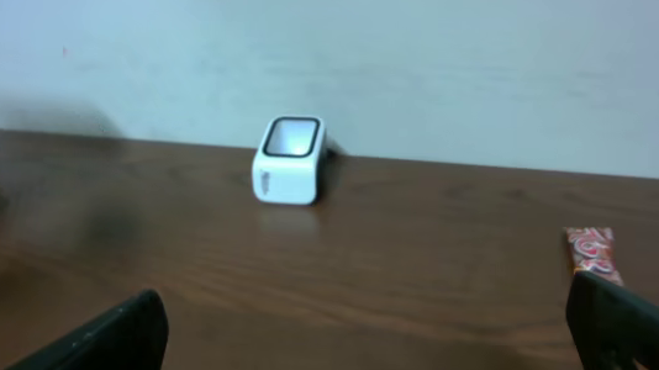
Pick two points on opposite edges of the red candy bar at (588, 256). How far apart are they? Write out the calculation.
Real size ~ 4.1 cm
Edges: (573, 260), (613, 252)
Size in pixels = sqrt((613 - 573)**2 + (260 - 252)**2) = 41 px
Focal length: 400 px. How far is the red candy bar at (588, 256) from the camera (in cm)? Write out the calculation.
Depth = focal length * real size / size in pixels = 400 * 4.1 / 41 = 40.0 cm
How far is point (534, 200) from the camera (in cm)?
54.7
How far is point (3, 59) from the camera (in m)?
0.740
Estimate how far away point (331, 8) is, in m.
0.570
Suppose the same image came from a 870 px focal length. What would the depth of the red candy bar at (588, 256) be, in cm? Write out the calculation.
Depth = focal length * real size / size in pixels = 870 * 4.1 / 41 = 87.0 cm
